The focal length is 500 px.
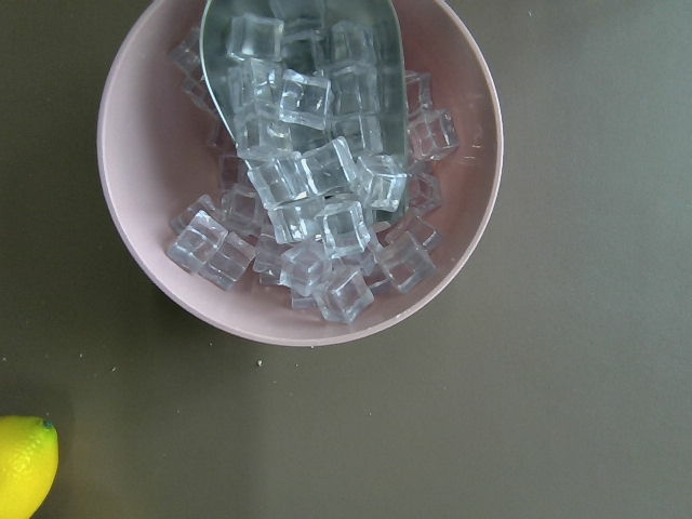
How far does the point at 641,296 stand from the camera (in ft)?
1.162

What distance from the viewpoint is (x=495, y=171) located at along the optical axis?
0.252m

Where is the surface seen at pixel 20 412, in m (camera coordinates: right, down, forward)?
(-0.223, 0.105, 0.339)

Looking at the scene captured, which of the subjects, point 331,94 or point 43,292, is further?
point 43,292

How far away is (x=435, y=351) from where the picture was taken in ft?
1.145

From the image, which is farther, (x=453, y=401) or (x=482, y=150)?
(x=453, y=401)

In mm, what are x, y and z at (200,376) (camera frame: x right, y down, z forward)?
(-101, 82, 343)

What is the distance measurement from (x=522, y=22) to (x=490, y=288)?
0.187 m

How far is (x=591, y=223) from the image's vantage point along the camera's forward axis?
0.352 m

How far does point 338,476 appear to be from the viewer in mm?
348

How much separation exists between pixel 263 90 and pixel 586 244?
24.5 cm

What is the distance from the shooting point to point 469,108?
0.891 ft

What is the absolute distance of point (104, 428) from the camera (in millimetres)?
341

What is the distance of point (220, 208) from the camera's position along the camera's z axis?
31.6 centimetres

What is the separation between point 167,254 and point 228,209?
0.144ft

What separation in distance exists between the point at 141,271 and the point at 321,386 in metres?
0.146

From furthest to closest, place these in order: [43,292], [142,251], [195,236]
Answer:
[43,292] → [195,236] → [142,251]

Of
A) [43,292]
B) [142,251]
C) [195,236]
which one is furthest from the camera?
[43,292]

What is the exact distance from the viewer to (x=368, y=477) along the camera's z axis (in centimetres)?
34.9

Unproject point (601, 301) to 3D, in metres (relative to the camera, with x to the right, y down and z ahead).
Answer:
(0.180, 0.031, 0.353)

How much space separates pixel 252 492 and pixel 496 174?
0.871 ft

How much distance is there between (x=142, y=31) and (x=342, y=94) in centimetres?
10.2
